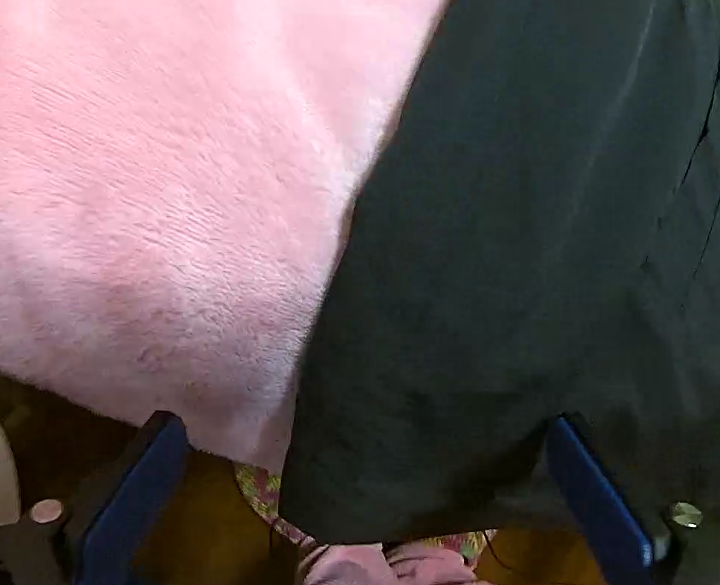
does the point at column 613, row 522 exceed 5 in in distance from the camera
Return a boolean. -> False
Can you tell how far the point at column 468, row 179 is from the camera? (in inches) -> 4 in
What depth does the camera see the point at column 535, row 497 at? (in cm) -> 11 cm
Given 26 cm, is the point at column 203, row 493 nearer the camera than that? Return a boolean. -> False
